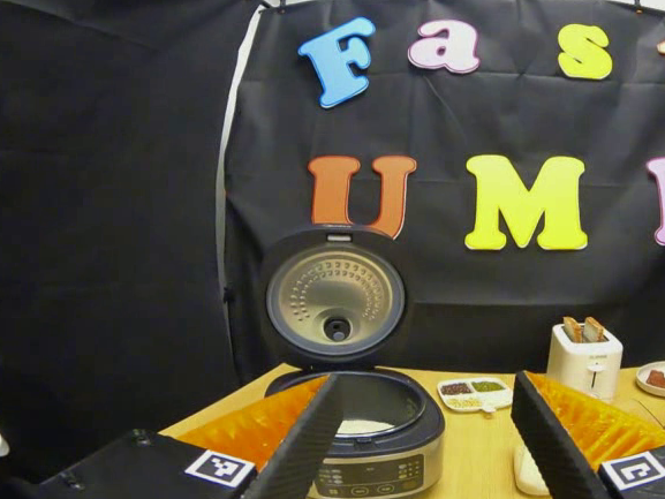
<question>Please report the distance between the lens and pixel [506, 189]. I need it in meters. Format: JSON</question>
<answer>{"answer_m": 0.933}</answer>
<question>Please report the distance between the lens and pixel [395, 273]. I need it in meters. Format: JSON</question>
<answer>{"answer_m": 0.510}</answer>
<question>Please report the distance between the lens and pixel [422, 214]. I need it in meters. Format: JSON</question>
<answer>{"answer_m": 1.012}</answer>
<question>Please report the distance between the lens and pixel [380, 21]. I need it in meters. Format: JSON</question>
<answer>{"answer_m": 1.040}</answer>
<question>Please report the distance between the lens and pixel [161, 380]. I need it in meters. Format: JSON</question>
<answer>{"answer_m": 0.979}</answer>
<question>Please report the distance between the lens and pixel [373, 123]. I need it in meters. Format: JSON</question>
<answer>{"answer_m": 1.059}</answer>
